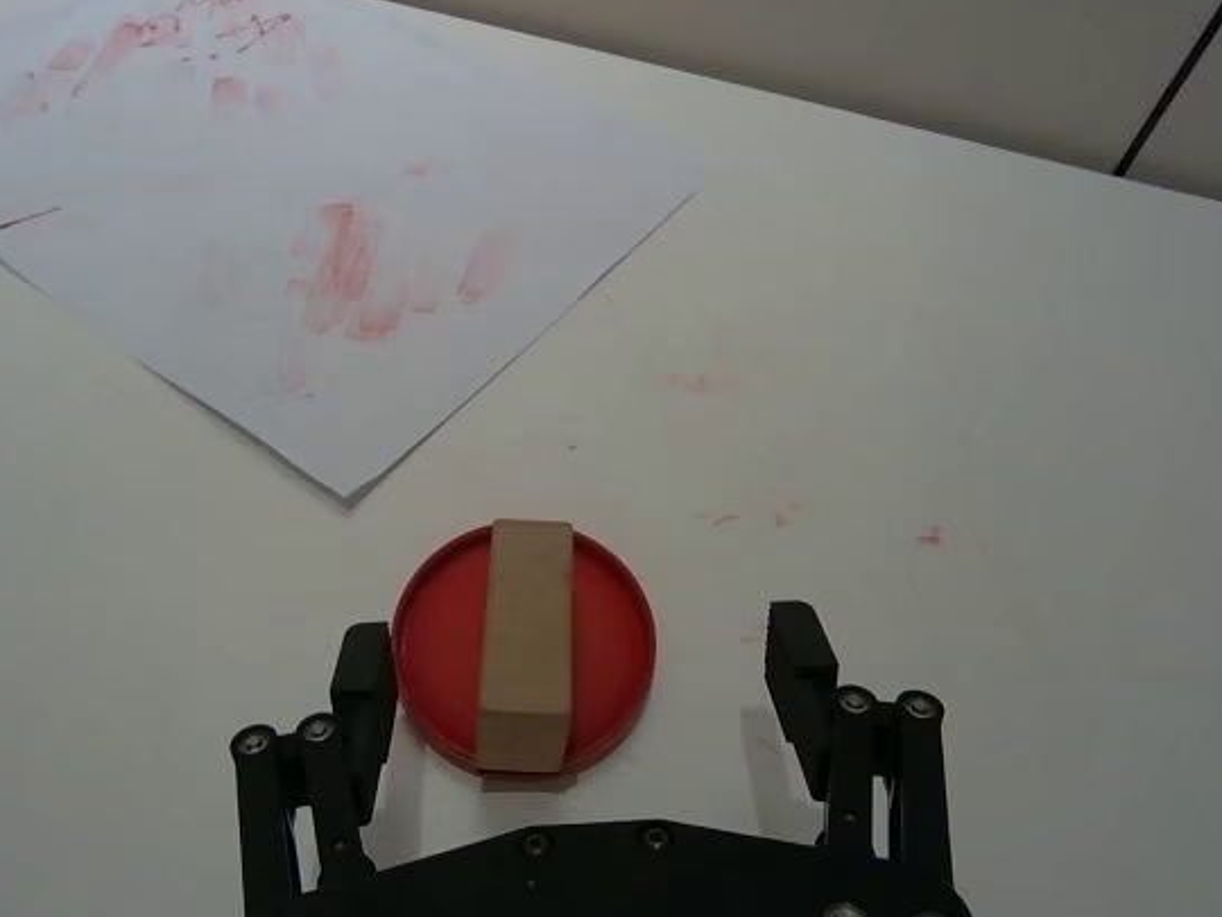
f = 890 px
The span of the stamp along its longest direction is 2.1 inches.
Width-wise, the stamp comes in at 0.7 inches.
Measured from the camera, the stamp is 7.3 inches away.
